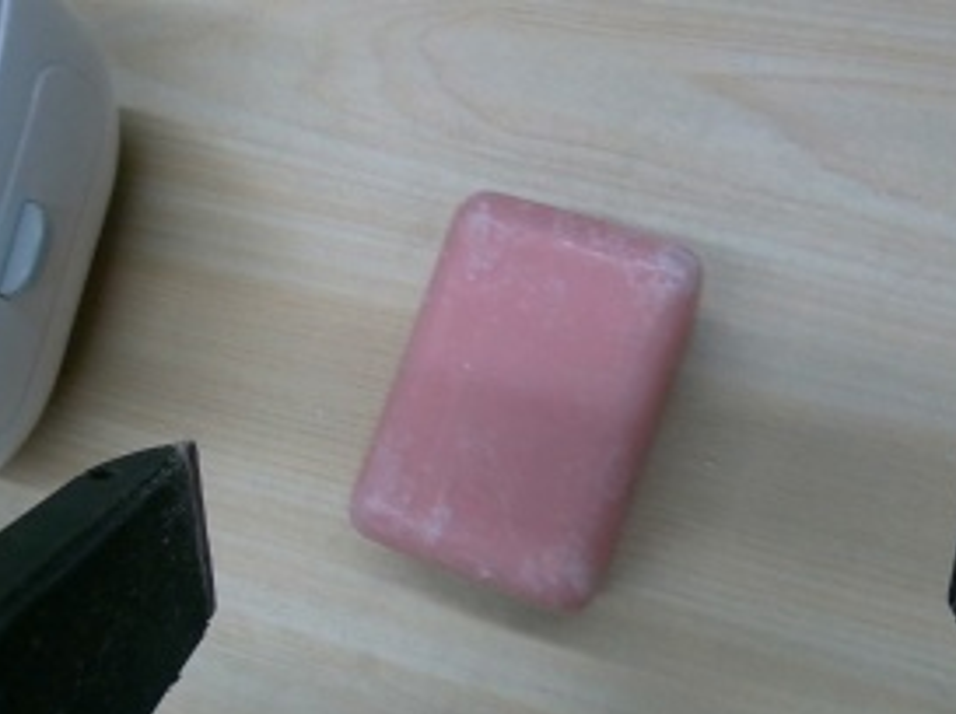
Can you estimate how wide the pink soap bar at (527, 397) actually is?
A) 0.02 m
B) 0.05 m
B
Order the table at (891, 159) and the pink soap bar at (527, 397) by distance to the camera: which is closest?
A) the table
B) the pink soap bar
B
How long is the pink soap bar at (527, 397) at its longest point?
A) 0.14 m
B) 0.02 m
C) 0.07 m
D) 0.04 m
C
